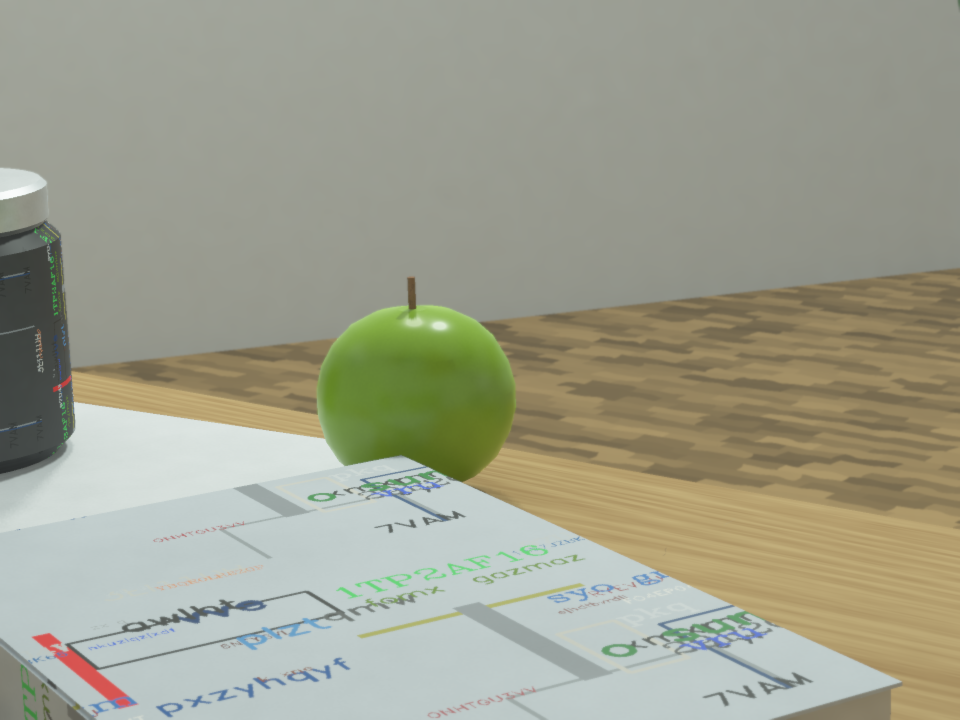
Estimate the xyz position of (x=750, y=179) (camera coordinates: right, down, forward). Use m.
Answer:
(0.463, -0.309, 3.914)

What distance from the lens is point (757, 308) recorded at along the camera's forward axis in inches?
150.56

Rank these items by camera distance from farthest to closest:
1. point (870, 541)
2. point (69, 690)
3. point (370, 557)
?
point (870, 541) > point (370, 557) > point (69, 690)

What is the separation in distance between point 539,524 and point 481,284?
3.17 metres

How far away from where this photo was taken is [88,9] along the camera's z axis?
11.381 feet

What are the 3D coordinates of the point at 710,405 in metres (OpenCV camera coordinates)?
(0.325, 0.064, 3.219)

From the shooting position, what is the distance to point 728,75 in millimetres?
3859

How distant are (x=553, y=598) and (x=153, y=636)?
0.322 ft

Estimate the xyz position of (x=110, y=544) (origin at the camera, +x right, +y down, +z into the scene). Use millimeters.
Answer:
(-100, 50, 618)

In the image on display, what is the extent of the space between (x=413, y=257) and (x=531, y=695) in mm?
3242

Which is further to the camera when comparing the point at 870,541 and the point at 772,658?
the point at 870,541

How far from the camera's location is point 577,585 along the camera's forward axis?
572 millimetres

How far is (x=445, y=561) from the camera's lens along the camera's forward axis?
594mm

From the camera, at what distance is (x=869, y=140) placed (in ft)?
13.05

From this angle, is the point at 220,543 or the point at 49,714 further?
the point at 220,543

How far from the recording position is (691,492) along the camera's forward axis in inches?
28.87

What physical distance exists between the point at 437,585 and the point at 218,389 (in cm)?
285.7

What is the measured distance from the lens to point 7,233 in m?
0.76

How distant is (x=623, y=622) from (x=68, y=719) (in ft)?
0.43

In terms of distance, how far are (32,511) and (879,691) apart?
1.067 ft

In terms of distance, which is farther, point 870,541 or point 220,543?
point 870,541

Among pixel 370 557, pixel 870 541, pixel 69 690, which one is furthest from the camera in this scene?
pixel 870 541

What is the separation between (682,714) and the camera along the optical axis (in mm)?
489
